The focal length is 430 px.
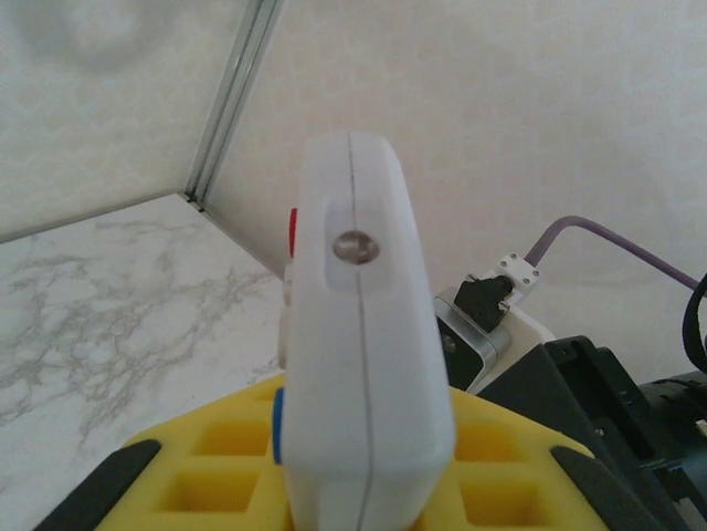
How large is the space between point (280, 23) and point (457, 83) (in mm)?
293

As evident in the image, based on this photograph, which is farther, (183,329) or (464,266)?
(464,266)

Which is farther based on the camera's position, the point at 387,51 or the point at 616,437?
the point at 387,51

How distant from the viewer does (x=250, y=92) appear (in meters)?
0.72

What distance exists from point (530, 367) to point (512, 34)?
52.5cm

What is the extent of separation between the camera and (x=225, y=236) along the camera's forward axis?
2.482 feet

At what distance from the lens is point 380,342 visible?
0.163 feet

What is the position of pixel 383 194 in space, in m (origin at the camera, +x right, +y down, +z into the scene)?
(0.005, -0.011, 0.068)

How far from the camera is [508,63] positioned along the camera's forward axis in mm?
549

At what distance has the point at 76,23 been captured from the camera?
447 mm

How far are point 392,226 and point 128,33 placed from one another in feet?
1.90

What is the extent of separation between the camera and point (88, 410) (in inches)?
17.43

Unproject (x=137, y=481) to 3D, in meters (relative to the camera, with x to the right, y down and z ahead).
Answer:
(-0.028, 0.029, 0.056)

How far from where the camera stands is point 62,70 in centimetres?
46.8

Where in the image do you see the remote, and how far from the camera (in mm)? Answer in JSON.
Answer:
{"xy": [365, 332], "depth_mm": 51}

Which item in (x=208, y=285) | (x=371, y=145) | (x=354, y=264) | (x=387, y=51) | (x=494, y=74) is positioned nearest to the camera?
(x=354, y=264)

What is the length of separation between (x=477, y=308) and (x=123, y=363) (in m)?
0.45

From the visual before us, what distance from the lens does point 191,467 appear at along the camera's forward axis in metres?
0.06
